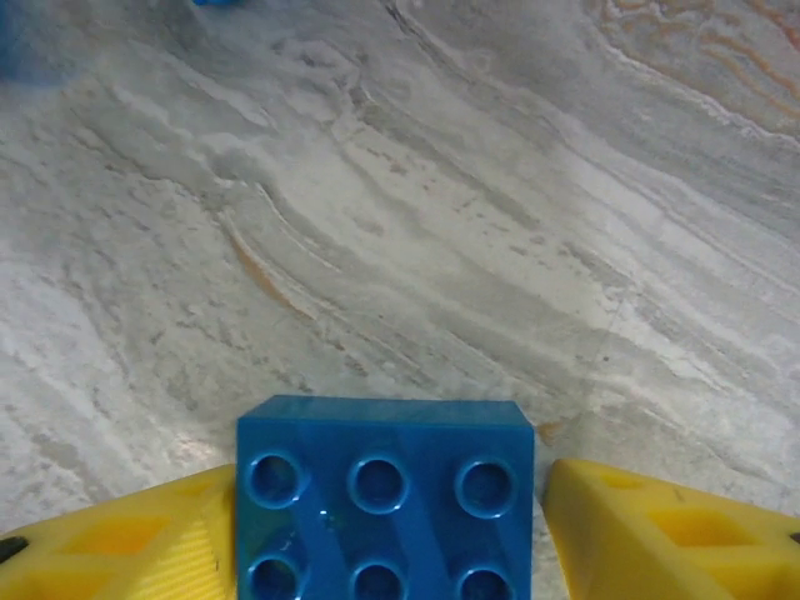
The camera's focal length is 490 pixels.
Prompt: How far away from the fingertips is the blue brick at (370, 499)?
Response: About 2.1 centimeters

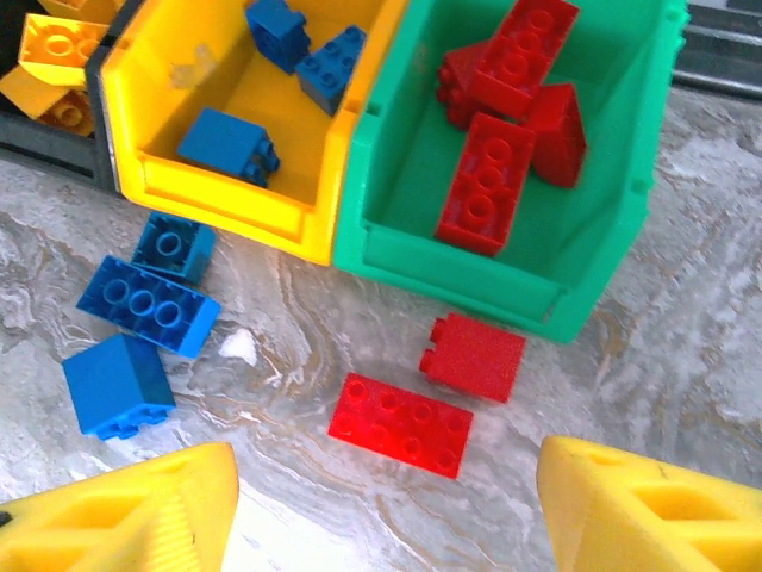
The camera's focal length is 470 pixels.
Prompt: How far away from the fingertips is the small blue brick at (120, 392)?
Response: About 17.6 centimeters

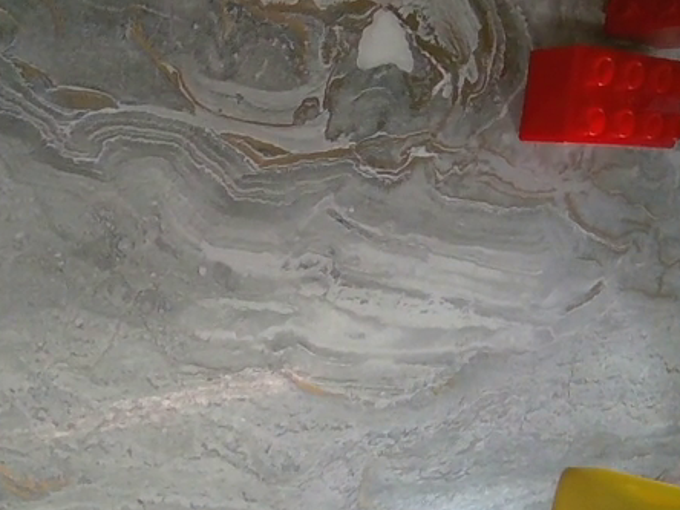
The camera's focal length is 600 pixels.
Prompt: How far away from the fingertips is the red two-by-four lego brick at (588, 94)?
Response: About 18.0 centimeters

